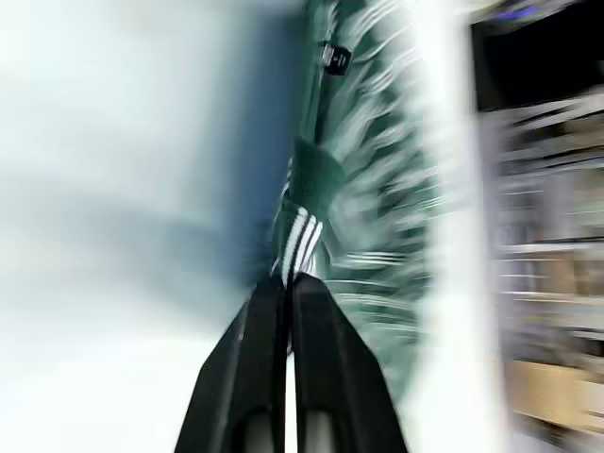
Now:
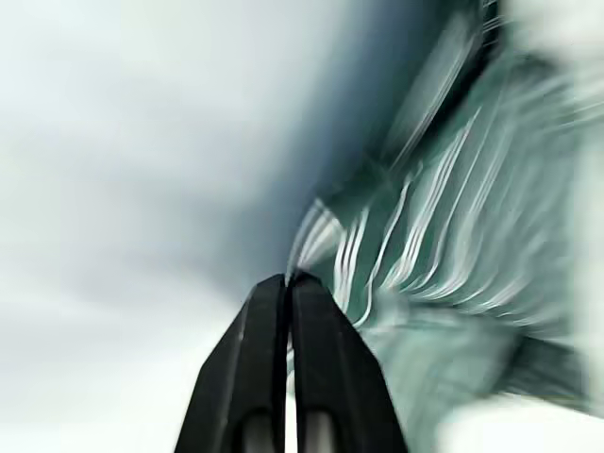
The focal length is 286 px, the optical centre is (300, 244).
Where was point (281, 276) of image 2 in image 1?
on the gripper
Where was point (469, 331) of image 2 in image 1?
hidden
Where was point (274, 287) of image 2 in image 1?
on the gripper
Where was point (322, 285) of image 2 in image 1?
on the gripper
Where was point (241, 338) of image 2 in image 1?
on the gripper
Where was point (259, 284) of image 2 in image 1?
on the gripper
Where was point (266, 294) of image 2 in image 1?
on the gripper
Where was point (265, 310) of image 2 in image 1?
on the gripper
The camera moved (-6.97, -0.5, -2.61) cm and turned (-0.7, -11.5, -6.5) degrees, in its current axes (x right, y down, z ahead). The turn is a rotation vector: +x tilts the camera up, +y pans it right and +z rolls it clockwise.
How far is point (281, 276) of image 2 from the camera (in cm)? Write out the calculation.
Same point in image 1: it moves with the camera, so can't triangulate
Depth ~ 8.6 cm
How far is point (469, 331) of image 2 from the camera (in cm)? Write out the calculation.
Same point in image 1: hidden, so can't triangulate
Depth ~ 16.8 cm
